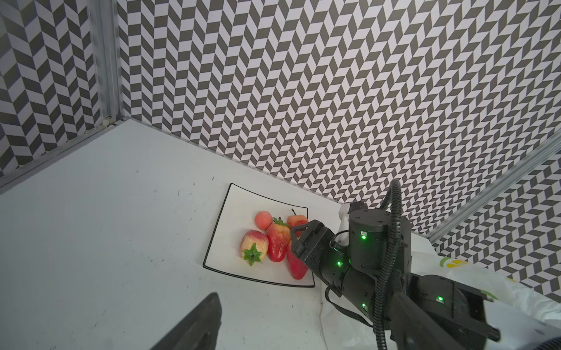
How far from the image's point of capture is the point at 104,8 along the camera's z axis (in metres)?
0.401

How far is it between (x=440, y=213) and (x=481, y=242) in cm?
15.3

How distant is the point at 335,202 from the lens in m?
0.737

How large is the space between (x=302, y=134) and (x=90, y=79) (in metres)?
0.507

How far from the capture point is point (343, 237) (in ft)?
1.014

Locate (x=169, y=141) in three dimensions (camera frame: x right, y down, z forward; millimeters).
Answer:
(-363, -123, 543)

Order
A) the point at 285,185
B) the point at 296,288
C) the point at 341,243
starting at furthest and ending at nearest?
the point at 285,185 > the point at 296,288 > the point at 341,243

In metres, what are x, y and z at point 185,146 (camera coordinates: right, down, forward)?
(-0.327, -0.113, 0.560)

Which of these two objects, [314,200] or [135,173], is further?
[314,200]

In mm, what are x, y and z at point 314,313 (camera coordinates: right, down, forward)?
(29, 230, 388)

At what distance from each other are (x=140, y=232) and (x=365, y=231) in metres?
0.380

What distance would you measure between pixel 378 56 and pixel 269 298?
0.566 meters

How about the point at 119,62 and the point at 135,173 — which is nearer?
the point at 135,173

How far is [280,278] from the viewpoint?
401 mm

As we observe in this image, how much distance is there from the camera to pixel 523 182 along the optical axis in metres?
0.655

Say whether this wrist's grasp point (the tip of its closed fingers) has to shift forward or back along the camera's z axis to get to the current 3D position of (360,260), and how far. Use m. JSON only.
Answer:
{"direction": "forward", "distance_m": 0.140}

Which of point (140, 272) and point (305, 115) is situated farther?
point (305, 115)

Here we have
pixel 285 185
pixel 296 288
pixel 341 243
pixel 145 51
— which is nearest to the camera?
pixel 341 243

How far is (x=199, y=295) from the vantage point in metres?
0.320

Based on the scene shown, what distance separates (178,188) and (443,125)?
73.3cm

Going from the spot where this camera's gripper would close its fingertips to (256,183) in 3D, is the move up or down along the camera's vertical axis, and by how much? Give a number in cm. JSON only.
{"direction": "up", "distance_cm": 6.6}

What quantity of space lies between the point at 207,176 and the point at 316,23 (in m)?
0.433

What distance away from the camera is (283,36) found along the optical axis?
45.1cm

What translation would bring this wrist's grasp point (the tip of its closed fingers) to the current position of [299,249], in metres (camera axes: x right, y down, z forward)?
(0.001, 0.041, 0.221)

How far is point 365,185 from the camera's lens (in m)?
0.698

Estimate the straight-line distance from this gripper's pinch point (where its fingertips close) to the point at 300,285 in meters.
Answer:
0.345

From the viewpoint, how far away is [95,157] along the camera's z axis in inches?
16.10
